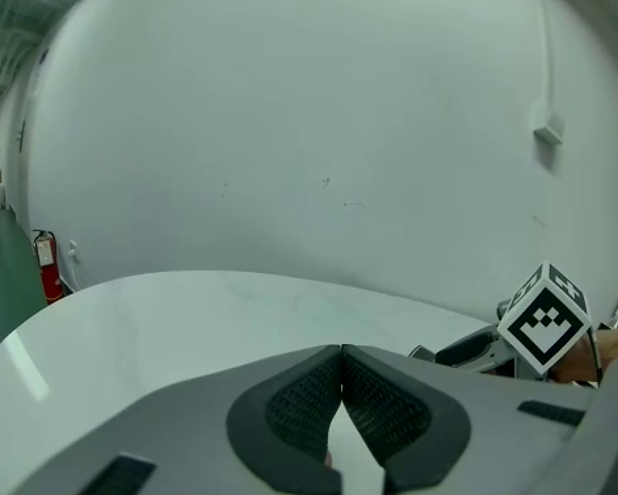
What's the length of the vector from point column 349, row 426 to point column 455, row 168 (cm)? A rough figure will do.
52cm
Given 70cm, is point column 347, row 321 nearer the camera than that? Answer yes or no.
Yes
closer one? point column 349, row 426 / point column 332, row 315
Point column 349, row 426
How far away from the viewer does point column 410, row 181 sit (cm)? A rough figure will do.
40cm
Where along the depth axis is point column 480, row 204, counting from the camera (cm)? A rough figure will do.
37cm
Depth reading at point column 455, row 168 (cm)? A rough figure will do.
37cm
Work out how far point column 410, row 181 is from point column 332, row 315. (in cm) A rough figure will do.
34cm
